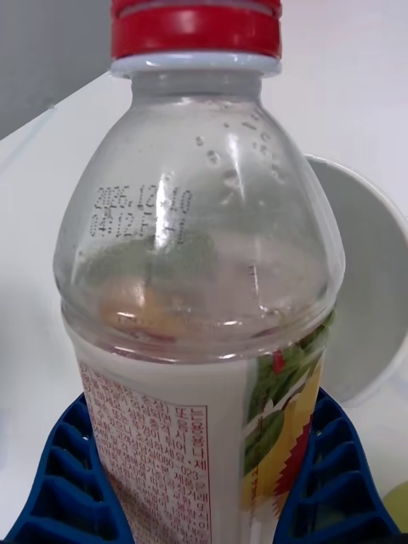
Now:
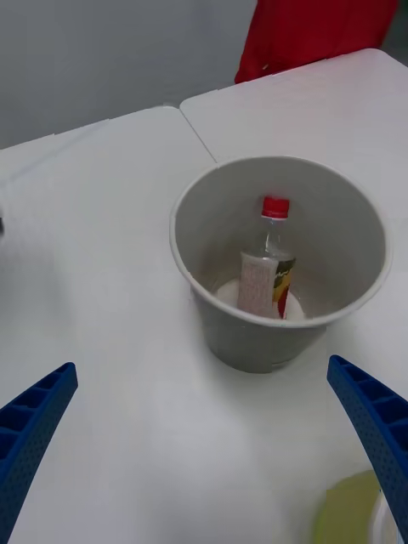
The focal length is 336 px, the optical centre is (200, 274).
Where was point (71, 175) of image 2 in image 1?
[31, 189]
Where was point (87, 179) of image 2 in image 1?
[48, 191]
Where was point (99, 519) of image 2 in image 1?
out of view
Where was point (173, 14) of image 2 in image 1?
out of view
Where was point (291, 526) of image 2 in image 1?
out of view
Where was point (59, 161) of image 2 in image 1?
[13, 176]
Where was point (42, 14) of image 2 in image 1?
out of view
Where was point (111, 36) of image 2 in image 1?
out of view
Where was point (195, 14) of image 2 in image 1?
out of view
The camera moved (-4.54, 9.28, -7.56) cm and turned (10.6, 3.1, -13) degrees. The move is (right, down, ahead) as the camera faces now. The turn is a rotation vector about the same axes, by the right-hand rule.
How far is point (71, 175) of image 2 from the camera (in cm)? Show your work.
Same point in image 1: (31, 189)
Lens distortion: small
Without the rotation = (31, 189) rotated by (-10.6, -3.1, 13) degrees = (31, 214)
Parallax in x = 31 - 71 = -40 px
Pixels from centre = 31 - 200 = -169 px
Depth = (focal length * move right - pixels from centre * move ahead) / parallax = (336 * (-4.54) - (-169) * (-7.56)) / (-40) = (-1525.44 - 1277.64) / (-40) = -2803.08 / (-40) = 70.1 cm
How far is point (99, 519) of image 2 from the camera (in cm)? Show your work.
Same point in image 1: out of view, so can't triangulate
Depth by eye ~ 37.8 cm
